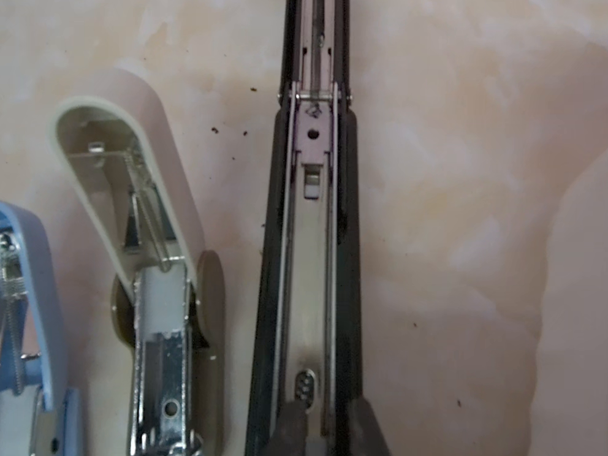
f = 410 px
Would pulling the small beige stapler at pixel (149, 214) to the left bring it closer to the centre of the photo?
no

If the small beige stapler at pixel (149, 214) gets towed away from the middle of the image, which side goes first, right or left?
left

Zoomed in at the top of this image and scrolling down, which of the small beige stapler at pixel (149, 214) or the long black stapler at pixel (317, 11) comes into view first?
the long black stapler

